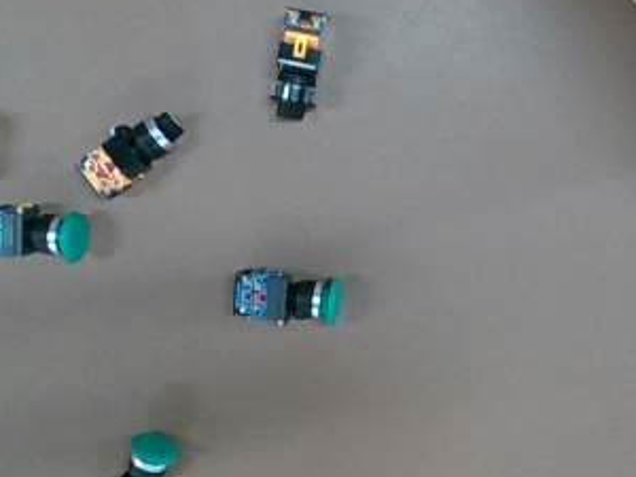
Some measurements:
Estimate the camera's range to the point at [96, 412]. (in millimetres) Roughly 676mm.
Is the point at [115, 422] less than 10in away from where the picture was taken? No
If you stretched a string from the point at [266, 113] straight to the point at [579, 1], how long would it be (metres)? Straight line: 0.25m.
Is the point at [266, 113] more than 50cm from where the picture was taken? Yes
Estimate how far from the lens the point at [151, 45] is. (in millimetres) I'd estimate 628mm.
